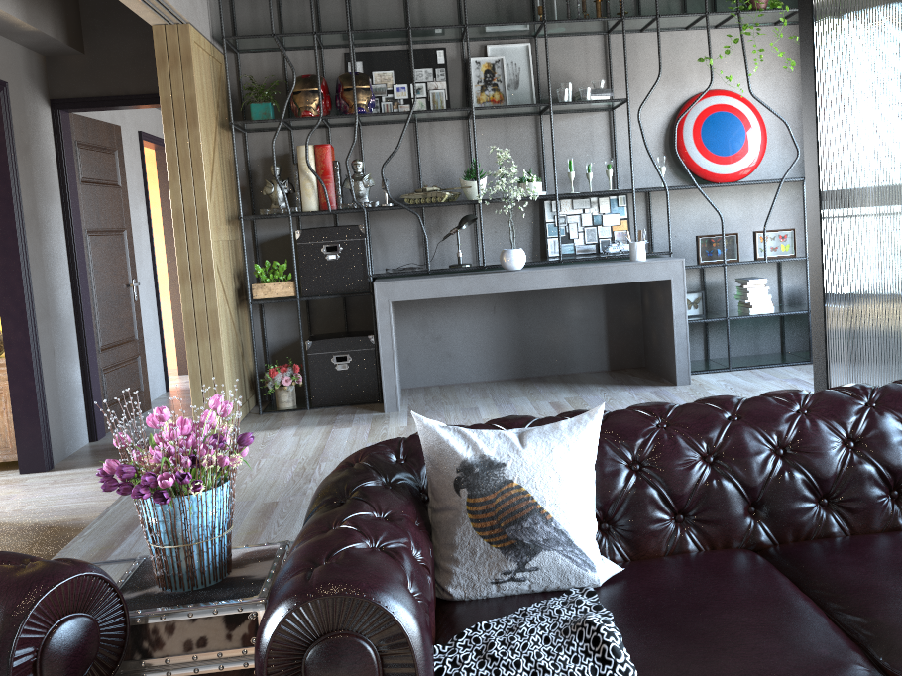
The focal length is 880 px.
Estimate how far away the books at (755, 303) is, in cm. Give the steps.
Endpoints: (738, 302), (772, 303)
True span ≈ 26.2 cm
Apparent span = √((772 - 738)² + (303 - 302)²) = 34 px
Depth = focal length · true span / apparent span = 880 · 26.2 / 34 = 678.1 cm
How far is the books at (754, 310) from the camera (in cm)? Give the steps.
Endpoints: (738, 310), (774, 311)
True span ≈ 27.3 cm
Apparent span = √((774 - 738)² + (311 - 310)²) = 36 px
Depth = focal length · true span / apparent span = 880 · 27.3 / 36 = 667.3 cm
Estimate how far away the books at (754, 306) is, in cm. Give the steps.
Endpoints: (738, 305), (774, 307)
True span ≈ 27.1 cm
Apparent span = √((774 - 738)² + (307 - 305)²) = 36 px
Depth = focal length · true span / apparent span = 880 · 27.1 / 36 = 662.4 cm
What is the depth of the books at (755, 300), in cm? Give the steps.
Endpoints: (735, 300), (771, 299)
True span ≈ 27.5 cm
Apparent span = √((771 - 735)² + (300 - 299)²) = 36 px
Depth = focal length · true span / apparent span = 880 · 27.5 / 36 = 672.2 cm
